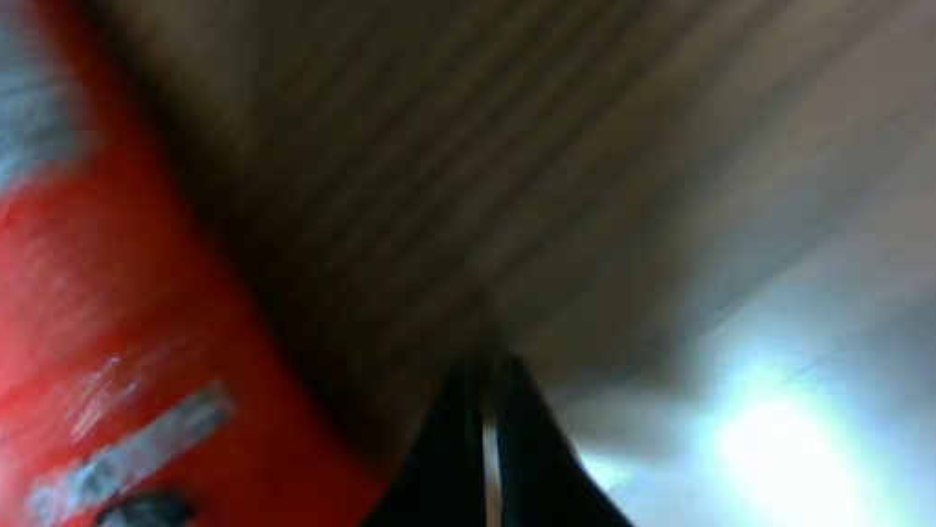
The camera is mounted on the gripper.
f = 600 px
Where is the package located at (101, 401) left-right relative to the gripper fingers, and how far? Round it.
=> left by 6 centimeters
